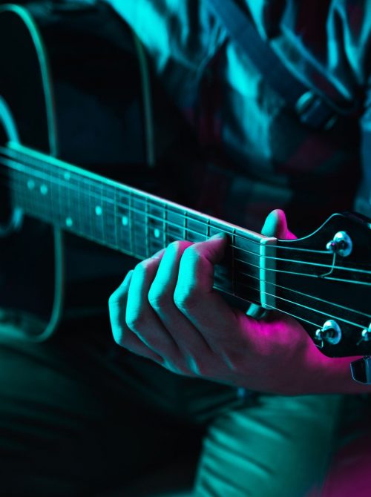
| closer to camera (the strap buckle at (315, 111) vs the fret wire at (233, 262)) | the fret wire |
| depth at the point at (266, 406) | 0.827 metres |
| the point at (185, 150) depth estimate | 0.880 metres |
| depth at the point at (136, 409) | 0.908 metres |
